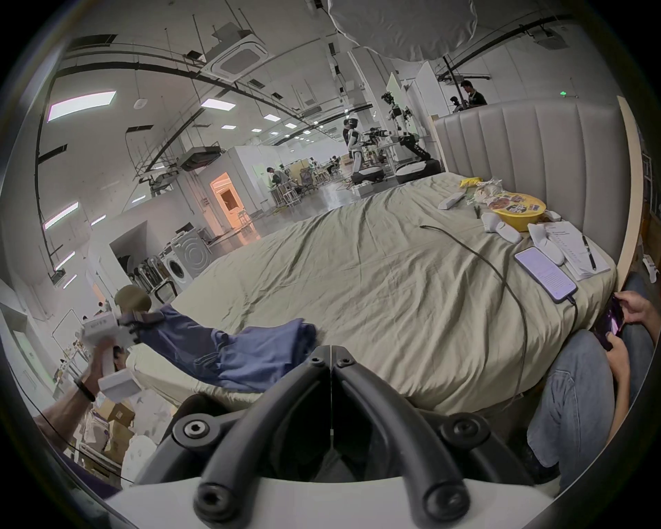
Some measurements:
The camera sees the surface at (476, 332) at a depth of 0.24 metres.
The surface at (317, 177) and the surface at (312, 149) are 1.31 metres apart.
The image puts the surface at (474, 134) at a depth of 0.57 metres.
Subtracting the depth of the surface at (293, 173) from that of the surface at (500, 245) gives -5.97 metres.
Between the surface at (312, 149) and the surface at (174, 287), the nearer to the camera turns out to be the surface at (174, 287).
